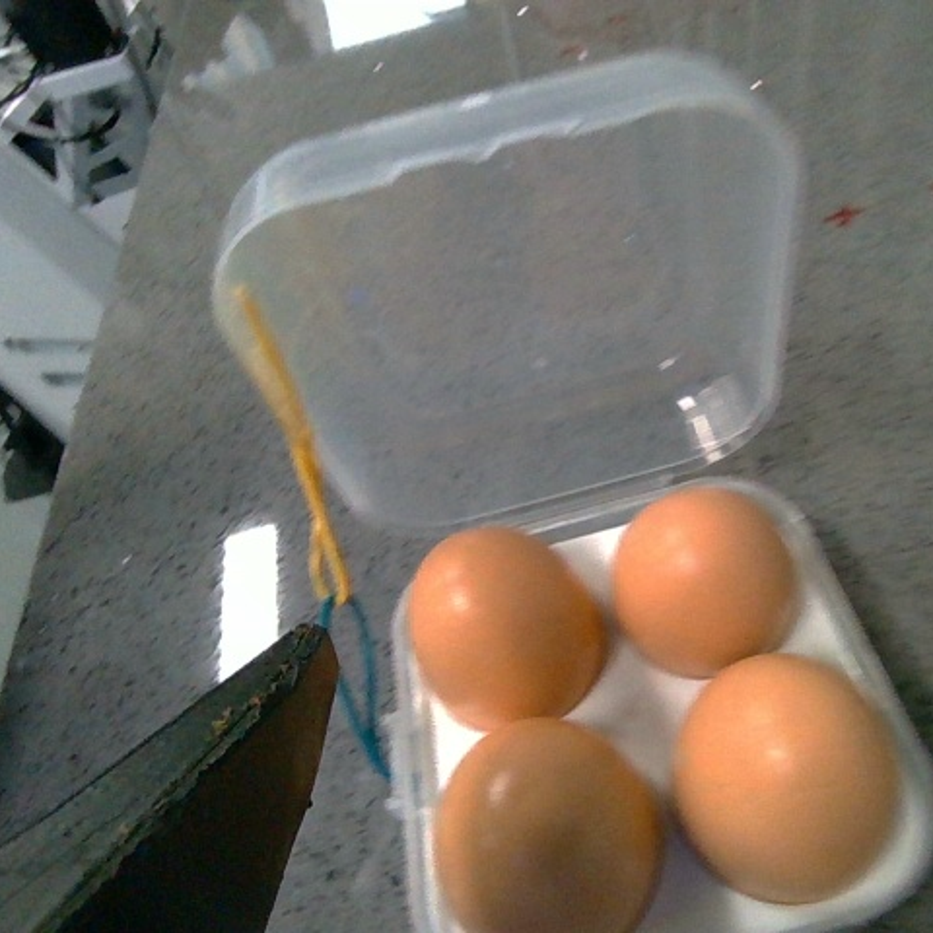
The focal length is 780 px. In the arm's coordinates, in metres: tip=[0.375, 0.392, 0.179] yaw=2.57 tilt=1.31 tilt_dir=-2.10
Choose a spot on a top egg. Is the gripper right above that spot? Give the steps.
Top egg: at (702, 562)
Where the gripper would land: (665, 821)
Error right in the picture ≈ 0.012 m
Error up in the picture ≈ 0.044 m
Picture right, in the arm's axes = (cos(yaw), sin(yaw)) = (cos(2.57), sin(2.57)) = (-0.841, 0.541)
Picture up, in the arm's axes = (-sin(yaw), cos(yaw)) = (-0.541, -0.841)
Move = error right × picture right + error up × picture up = 0.012 × (-0.841, 0.541) + 0.044 × (-0.541, -0.841) = (-0.034, -0.031) m
New position = tip + move = (0.375, 0.392) + (-0.034, -0.031) = (0.341, 0.361) m
Distance to move = √((-0.034)² + (-0.031)²) = 0.046 m
Lined up (within 0.02 m)? 0.046 ≥ 0.02, so no
